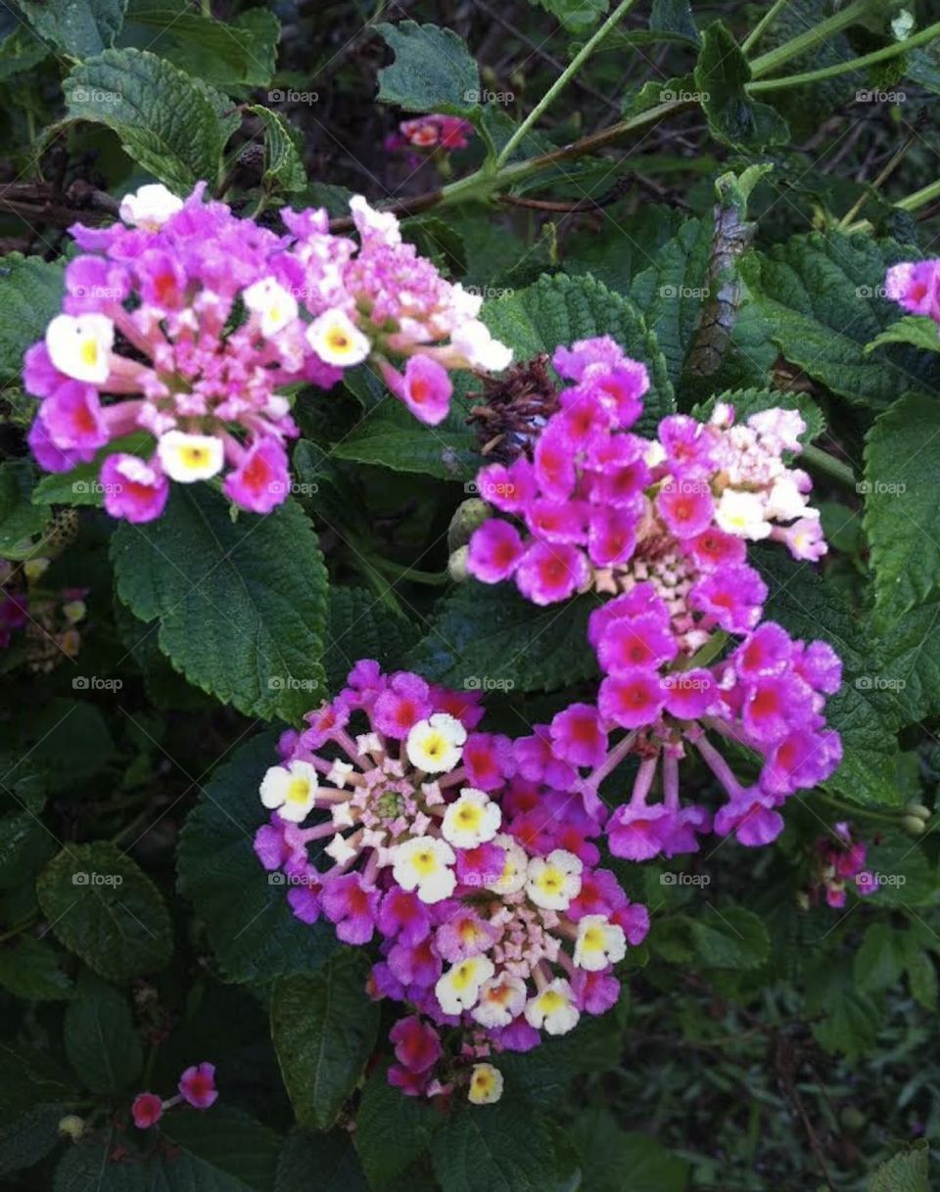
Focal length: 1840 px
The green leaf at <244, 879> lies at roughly 24.8 centimetres from the camera.
